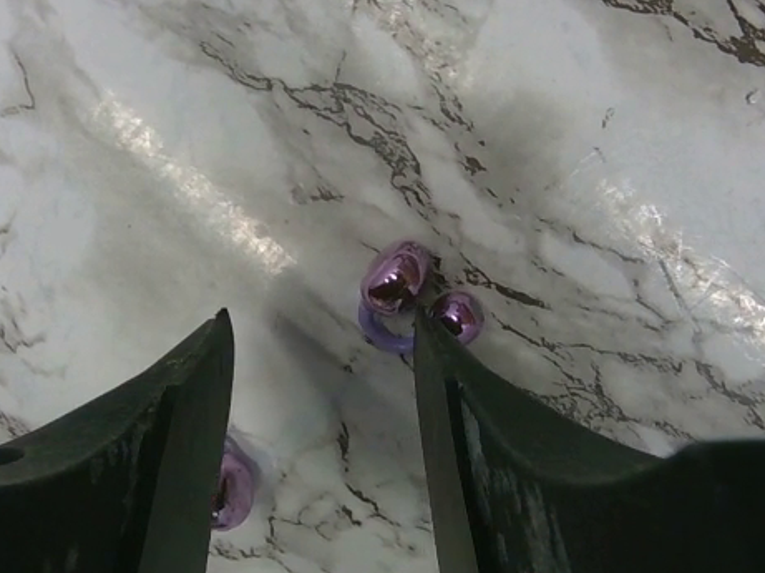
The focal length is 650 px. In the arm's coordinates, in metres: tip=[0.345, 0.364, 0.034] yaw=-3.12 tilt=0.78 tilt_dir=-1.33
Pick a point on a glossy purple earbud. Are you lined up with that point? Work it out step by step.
Glossy purple earbud: pixel (234, 495)
Spot straight below the gripper: (337, 319)
Gap right in the image ≈ -0.025 m
Gap up in the image ≈ -0.045 m
Image right, in the arm's axes = (cos(yaw), sin(yaw)) = (cos(-3.12), sin(-3.12)) = (-1.000, -0.022)
Image up, in the arm's axes = (-sin(yaw), cos(yaw)) = (0.022, -1.000)
Move = gap right × image right + gap up × image up = -0.025 × (-1.000, -0.022) + (-0.045) × (0.022, -1.000) = (0.024, 0.046) m
Target = tip + move = (0.345, 0.364) + (0.024, 0.046) = (0.369, 0.410) m
Distance to move = √(0.024² + 0.046²) = 0.052 m
Lined up (within 0.02 m)? 0.052 ≥ 0.02, so no
